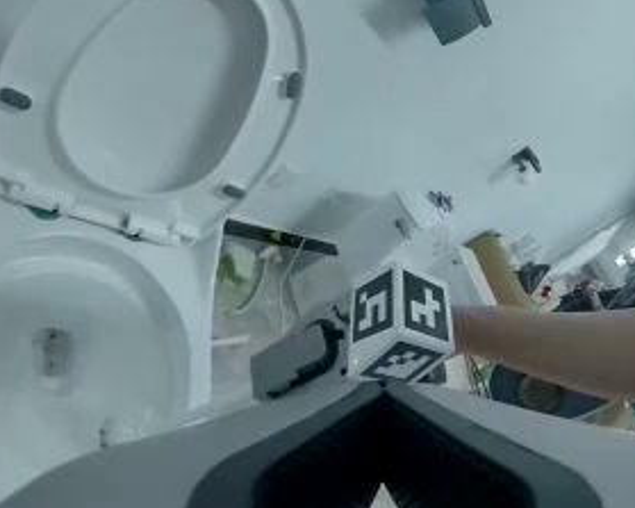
### In this picture, how far from the camera is the spot at (x=317, y=165)?
45.2in.

### In this picture, how far from the camera is the spot at (x=526, y=263)?
103.4in.

### In this picture, how far from the camera is the spot at (x=490, y=12)?
28.6in.

